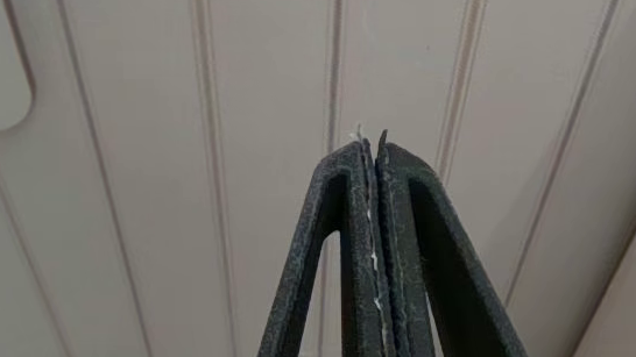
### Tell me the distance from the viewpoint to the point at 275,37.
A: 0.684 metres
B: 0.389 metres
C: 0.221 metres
A

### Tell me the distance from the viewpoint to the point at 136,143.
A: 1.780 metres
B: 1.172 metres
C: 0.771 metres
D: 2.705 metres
C

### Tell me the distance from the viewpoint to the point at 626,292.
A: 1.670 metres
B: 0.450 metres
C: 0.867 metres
C

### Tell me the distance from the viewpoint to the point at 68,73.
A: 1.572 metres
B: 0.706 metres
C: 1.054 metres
B

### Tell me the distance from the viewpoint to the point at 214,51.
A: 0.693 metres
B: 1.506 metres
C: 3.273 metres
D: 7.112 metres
A

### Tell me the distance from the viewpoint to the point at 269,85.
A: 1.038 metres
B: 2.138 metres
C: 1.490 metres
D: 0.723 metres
D

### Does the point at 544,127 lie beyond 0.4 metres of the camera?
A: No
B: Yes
B

